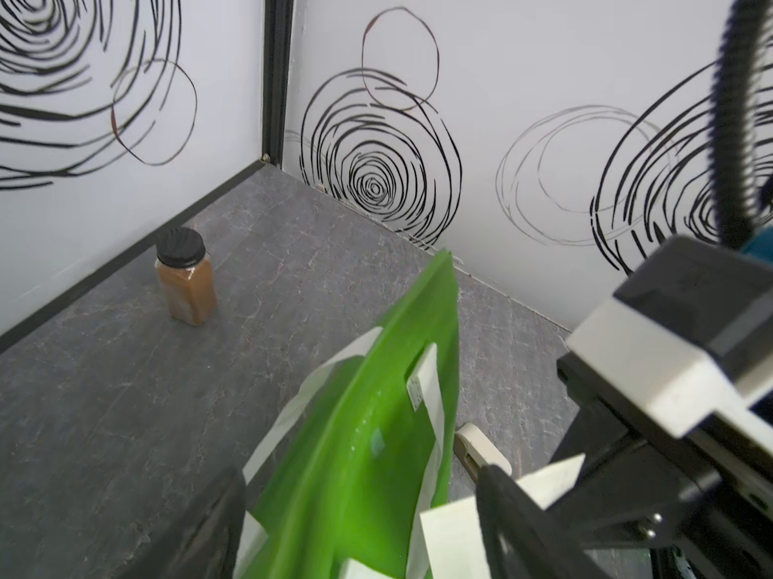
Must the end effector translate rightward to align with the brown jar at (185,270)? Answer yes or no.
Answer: No
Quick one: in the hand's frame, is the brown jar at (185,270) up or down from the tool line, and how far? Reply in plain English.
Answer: You'd move 1.5 inches down.
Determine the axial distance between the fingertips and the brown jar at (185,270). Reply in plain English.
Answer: The brown jar at (185,270) is 9.6 inches ahead.
